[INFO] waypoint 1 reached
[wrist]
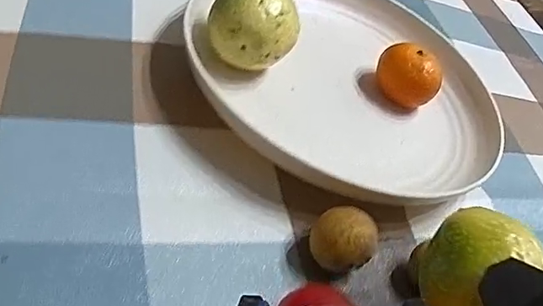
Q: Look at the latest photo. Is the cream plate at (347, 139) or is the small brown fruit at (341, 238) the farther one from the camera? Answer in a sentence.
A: In terms of distance to the camera, between the cream plate at (347, 139) and the small brown fruit at (341, 238) the larger belongs to the cream plate.
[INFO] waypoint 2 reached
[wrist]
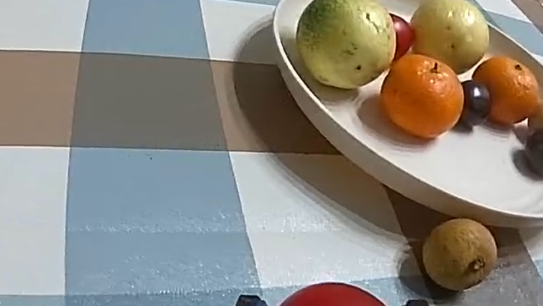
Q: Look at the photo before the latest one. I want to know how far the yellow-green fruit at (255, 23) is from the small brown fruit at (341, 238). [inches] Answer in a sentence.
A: As the crow flies, the yellow-green fruit at (255, 23) to the small brown fruit at (341, 238) is 4.5 inches.
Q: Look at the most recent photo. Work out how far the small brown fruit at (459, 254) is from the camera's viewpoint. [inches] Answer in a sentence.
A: The camera depth at the small brown fruit at (459, 254) is 7.2 inches.
